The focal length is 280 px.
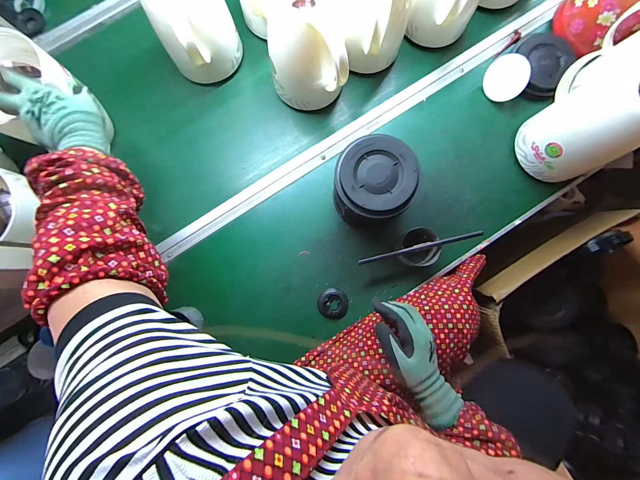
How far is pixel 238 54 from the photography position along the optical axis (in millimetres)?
605

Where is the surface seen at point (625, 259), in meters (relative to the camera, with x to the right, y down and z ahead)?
(0.905, 0.059, 0.819)

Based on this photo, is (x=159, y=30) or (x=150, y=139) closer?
(x=159, y=30)

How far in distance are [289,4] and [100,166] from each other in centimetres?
38.4

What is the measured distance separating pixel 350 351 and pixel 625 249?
2.970 ft

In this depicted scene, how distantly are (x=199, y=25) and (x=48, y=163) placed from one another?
37.1cm

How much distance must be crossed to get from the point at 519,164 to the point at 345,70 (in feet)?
1.467

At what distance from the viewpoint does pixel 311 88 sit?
1.778ft

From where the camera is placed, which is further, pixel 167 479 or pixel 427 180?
pixel 427 180

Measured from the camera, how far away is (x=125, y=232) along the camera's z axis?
0.347m

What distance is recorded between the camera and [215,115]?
0.653 m

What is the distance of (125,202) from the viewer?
38.1cm

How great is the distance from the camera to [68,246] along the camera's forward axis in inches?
11.05

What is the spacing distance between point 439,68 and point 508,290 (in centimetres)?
55.1

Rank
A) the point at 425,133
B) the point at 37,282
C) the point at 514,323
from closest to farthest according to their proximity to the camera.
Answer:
the point at 37,282 → the point at 425,133 → the point at 514,323

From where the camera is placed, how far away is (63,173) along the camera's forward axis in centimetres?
33.4

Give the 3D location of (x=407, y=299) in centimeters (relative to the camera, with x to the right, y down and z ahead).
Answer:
(17.0, 11.5, 53.5)

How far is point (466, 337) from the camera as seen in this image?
1.553 feet

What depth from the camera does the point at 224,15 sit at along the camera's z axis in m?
0.547

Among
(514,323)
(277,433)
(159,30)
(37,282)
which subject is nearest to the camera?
(277,433)

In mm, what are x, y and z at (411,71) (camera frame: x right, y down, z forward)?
(220, -407, 668)

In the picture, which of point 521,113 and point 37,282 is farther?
point 521,113

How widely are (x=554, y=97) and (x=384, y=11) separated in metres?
0.400
